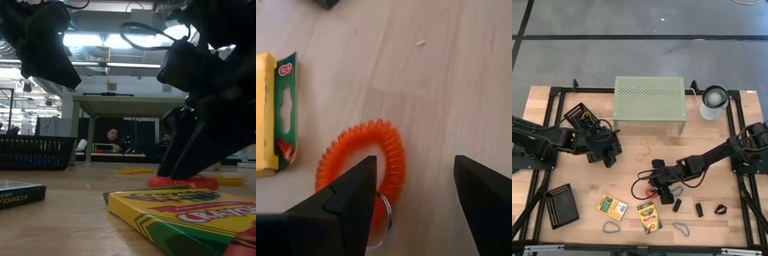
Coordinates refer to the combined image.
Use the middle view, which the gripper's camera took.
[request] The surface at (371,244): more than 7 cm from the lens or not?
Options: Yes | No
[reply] Yes
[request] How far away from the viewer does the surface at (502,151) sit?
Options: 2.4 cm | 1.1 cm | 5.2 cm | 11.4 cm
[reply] 11.4 cm
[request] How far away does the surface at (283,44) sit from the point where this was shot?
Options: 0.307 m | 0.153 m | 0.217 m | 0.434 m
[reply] 0.153 m
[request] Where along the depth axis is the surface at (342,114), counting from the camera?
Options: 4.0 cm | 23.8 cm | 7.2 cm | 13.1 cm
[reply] 13.1 cm
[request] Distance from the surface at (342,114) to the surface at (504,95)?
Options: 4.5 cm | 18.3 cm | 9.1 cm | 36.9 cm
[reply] 9.1 cm
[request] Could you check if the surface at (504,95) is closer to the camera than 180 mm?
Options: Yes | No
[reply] Yes
